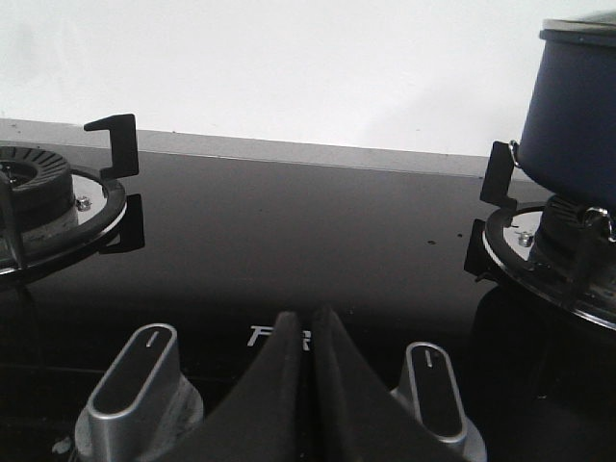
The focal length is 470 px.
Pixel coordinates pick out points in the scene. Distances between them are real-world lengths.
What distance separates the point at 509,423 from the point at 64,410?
18.2 cm

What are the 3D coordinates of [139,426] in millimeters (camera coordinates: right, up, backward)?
(-49, -62, -138)

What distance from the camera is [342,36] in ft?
1.699

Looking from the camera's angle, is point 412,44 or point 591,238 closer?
point 591,238

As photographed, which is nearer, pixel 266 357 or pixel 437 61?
pixel 266 357

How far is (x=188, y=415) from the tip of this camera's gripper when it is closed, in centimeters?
7.5

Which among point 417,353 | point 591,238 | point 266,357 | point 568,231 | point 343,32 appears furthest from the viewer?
point 343,32

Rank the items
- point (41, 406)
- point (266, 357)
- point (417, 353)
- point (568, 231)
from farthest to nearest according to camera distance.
point (568, 231)
point (41, 406)
point (417, 353)
point (266, 357)

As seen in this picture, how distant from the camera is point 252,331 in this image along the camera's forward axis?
24.3cm

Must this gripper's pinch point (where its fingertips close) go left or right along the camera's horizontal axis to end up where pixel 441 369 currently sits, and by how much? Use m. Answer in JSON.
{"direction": "right", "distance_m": 0.040}

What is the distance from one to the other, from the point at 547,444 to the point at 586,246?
0.114 m

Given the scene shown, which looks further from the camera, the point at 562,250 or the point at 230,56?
the point at 230,56

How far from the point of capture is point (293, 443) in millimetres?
65

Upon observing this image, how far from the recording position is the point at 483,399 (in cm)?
21.0

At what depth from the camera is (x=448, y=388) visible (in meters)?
0.134

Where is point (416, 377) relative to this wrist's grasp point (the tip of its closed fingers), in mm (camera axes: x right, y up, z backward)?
(31, -14, -19)

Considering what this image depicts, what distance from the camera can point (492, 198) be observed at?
1.249 ft

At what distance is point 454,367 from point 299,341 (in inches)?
6.12

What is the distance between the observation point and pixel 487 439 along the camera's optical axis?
0.191 metres

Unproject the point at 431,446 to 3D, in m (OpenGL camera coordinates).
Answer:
(0.017, -0.032, -0.065)

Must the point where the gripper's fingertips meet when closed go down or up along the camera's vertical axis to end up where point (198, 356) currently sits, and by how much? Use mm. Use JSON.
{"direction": "down", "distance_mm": 35}

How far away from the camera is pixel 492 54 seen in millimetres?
518

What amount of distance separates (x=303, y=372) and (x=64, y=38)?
546 millimetres

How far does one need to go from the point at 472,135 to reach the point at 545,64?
0.280 metres

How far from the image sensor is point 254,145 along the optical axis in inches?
21.36

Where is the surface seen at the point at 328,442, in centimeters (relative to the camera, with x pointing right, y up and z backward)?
(0.3, -3.8, -7.8)

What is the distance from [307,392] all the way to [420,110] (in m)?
0.481
